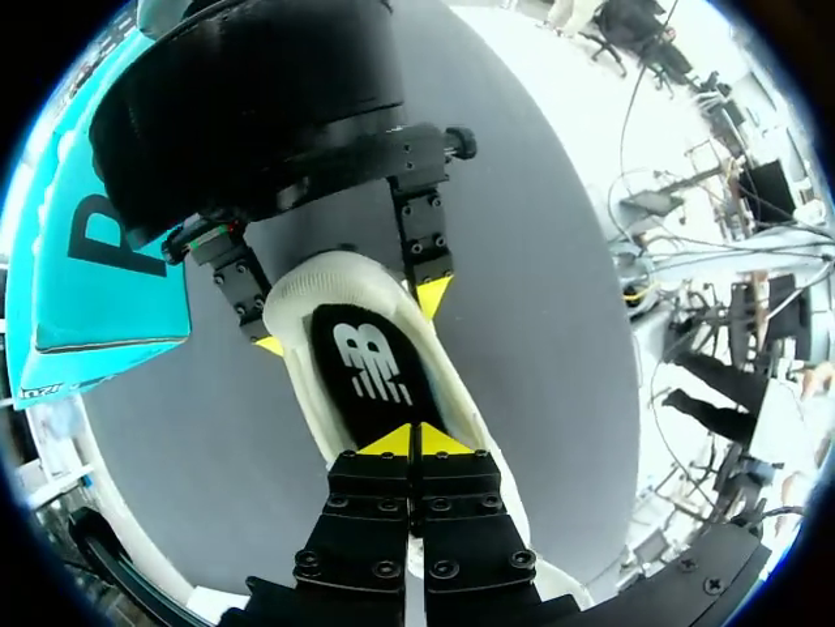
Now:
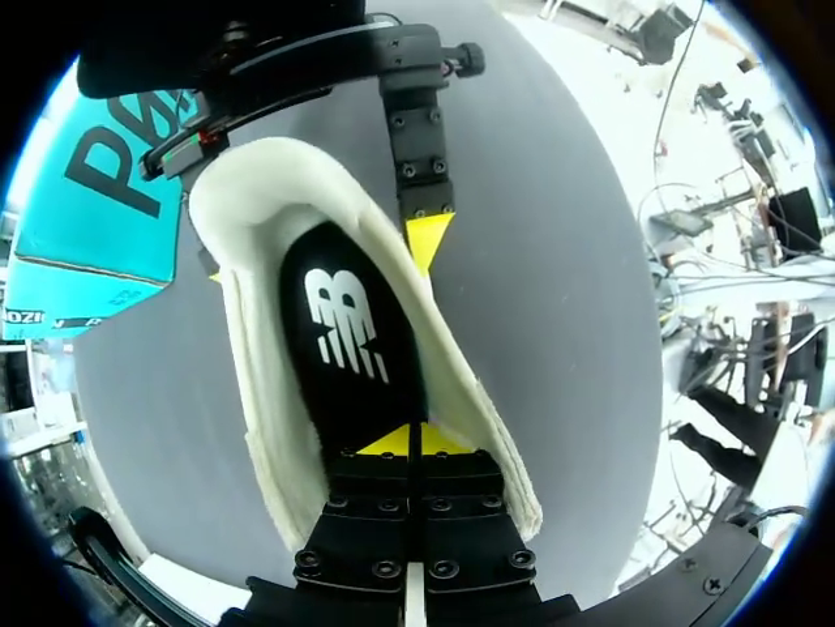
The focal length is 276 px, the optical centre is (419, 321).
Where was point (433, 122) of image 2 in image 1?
[436, 208]
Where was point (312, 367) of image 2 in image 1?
[346, 402]
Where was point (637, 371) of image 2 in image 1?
[610, 367]
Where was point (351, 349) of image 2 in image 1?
[380, 383]
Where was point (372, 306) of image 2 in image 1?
[393, 350]
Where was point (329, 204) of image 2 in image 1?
[369, 299]
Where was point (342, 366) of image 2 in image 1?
[373, 397]
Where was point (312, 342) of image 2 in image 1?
[347, 383]
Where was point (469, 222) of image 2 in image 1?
[457, 259]
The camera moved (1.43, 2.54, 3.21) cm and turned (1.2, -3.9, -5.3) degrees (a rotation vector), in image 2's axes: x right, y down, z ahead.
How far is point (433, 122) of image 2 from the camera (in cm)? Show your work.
Match in image 1: (436, 208)
Lens distortion: too large to triangulate
Estimated depth ~ 8.2 cm
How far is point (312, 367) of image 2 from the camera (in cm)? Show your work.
Match in image 1: (346, 402)
Lens distortion: small
With the camera's turn undone = (346, 402) rotated by (-1.2, 3.9, 5.3) degrees = (358, 401)
Parallax in x = 358 - 312 = 46 px
Pixels from centre = 358 - 419 = -61 px
Depth = (focal length * move right - pixels from centre * move ahead) / parallax = (276 * 1.43 - (-61) * 3.21) / 46 = (394.68 - (-195.81)) / 46 = 590.49 / 46 = 12.8 cm
